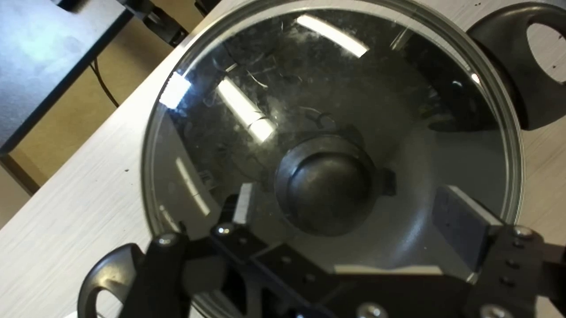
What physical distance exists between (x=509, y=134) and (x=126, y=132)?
1.084ft

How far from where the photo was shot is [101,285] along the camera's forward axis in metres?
0.230

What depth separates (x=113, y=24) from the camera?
29.7cm

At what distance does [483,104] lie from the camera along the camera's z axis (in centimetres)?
19.5

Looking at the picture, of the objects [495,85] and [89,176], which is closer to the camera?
[495,85]

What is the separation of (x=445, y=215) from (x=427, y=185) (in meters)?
0.057

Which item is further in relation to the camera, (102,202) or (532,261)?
(102,202)

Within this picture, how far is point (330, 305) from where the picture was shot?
7.5 centimetres

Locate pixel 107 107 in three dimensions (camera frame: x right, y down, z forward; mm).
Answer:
(-703, -206, 1301)

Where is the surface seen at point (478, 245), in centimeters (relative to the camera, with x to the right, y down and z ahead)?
(7.6, 3.3, 12.6)

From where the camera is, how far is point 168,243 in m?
0.105

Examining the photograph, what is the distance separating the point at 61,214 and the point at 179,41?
221 millimetres

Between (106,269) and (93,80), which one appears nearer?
(106,269)

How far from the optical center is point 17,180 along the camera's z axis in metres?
1.379

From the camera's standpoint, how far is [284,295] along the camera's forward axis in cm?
8.4

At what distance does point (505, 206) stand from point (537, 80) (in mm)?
86

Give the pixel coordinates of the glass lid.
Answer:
[331,176]

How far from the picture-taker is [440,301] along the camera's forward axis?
3.39 inches
